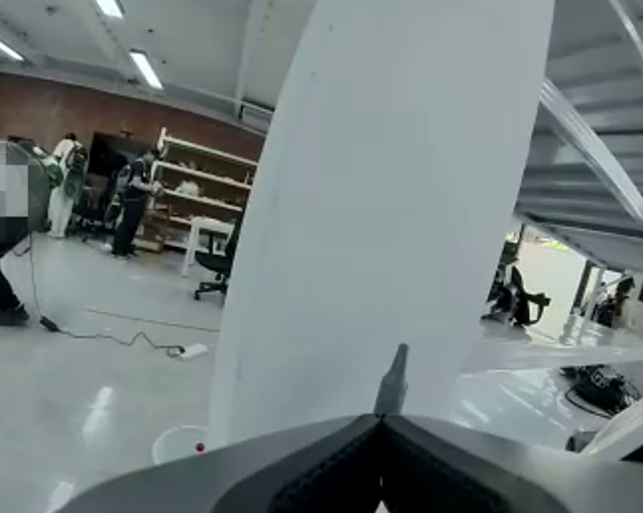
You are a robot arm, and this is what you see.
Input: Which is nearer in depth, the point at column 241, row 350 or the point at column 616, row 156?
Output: the point at column 241, row 350
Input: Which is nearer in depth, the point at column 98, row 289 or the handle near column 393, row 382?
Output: the handle near column 393, row 382
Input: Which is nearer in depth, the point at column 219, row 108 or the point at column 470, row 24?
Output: the point at column 470, row 24
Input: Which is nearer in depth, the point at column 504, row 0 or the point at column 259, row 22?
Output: the point at column 504, row 0
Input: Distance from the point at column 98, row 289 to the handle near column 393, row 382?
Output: 338.2 cm
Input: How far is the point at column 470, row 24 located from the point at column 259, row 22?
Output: 282.5 cm
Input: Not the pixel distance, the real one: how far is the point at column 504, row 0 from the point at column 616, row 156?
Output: 143.6 cm
